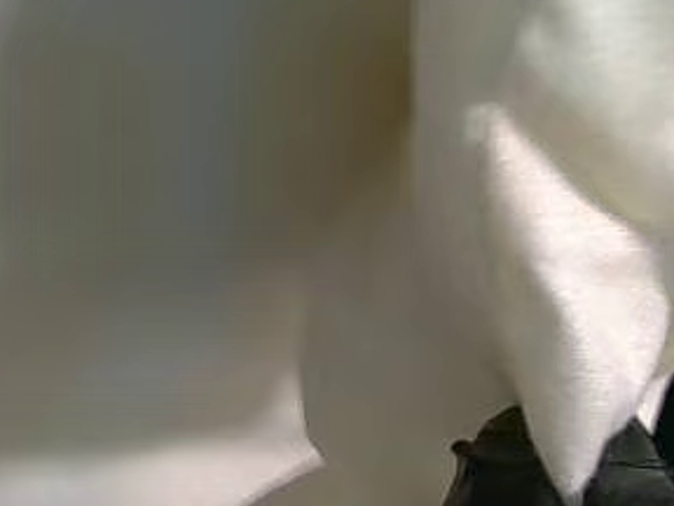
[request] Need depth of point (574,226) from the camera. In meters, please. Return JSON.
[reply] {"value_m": 0.070}
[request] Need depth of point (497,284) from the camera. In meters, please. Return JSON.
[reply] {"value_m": 0.073}
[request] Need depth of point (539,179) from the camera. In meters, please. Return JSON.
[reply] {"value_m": 0.069}
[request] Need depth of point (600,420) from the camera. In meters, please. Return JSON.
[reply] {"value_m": 0.073}
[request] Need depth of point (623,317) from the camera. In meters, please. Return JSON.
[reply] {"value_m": 0.073}
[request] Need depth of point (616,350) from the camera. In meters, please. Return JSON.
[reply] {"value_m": 0.073}
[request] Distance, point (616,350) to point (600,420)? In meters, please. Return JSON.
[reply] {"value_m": 0.006}
